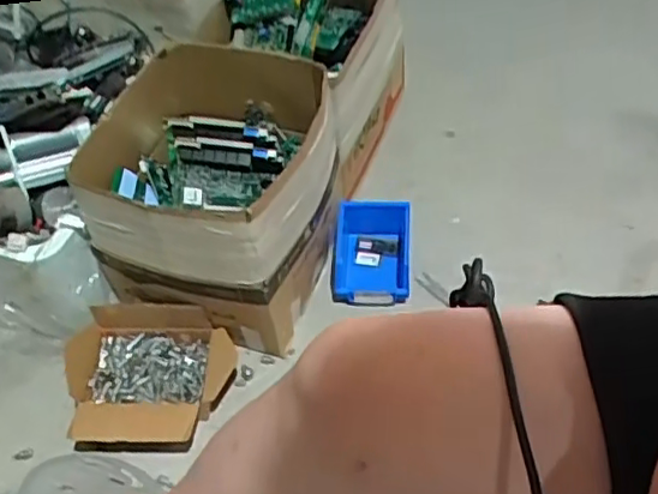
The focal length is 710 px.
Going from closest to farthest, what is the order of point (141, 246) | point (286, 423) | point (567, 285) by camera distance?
point (286, 423) → point (141, 246) → point (567, 285)

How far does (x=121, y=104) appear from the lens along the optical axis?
0.872m

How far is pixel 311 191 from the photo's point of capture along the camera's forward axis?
89.0cm

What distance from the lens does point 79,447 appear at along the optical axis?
2.778ft

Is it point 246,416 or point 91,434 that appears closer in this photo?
point 246,416

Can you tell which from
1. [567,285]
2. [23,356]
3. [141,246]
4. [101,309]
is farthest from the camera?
[567,285]

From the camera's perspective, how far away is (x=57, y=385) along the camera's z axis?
0.933 metres

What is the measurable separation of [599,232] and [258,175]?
0.503 meters

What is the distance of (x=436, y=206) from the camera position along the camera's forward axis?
1.074m

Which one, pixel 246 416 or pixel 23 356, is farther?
pixel 23 356

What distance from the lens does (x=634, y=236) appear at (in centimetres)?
103.7

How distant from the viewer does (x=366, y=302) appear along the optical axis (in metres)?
0.988

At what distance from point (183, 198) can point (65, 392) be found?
322mm

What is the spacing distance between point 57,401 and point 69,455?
0.316ft

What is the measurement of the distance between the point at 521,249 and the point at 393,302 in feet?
0.725

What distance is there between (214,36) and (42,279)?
1.303 ft

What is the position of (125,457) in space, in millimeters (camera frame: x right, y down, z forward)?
(-252, 261, 874)

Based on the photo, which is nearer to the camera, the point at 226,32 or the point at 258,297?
the point at 258,297

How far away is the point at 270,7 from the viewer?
36.80 inches

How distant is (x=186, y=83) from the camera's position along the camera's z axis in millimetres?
918

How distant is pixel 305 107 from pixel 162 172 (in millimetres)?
209

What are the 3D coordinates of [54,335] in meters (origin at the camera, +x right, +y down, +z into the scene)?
(-0.373, 0.120, 0.960)

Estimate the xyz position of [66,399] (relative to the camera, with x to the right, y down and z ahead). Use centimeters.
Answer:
(-33.9, 19.8, 91.3)
